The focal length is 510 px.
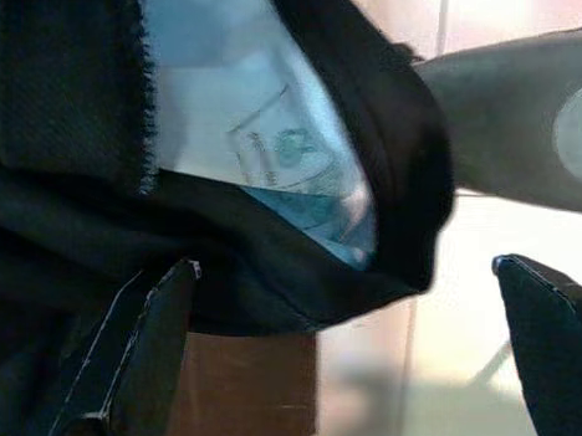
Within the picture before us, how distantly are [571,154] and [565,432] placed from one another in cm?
16.9

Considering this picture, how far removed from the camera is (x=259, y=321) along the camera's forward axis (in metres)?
0.11

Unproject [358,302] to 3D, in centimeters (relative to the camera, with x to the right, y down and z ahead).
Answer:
(1.8, 2.2, 13.5)

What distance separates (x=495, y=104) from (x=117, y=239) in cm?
21.5

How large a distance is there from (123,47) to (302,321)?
0.07 meters

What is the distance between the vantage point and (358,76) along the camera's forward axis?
0.405 ft

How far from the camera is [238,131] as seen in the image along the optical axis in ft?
0.36

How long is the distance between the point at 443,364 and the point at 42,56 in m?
0.98

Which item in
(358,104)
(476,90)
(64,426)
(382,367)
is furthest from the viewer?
(382,367)

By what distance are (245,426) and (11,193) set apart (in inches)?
5.26

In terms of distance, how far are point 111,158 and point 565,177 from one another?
20.9 centimetres

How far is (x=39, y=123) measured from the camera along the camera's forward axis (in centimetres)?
7.6

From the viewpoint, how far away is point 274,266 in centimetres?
12.3

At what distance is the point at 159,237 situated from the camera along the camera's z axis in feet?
0.35

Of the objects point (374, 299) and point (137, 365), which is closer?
point (137, 365)

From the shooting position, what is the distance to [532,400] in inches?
3.78

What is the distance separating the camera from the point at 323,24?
120 mm

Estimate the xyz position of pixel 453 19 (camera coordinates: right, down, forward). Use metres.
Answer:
(0.268, -0.328, 0.821)

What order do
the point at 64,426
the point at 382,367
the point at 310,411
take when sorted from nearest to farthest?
the point at 64,426 → the point at 310,411 → the point at 382,367

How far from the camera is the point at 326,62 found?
0.385 feet

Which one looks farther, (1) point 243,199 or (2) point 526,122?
(2) point 526,122

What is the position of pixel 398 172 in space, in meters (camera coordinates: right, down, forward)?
(0.029, -0.012, 0.135)

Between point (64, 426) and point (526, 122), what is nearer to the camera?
point (64, 426)
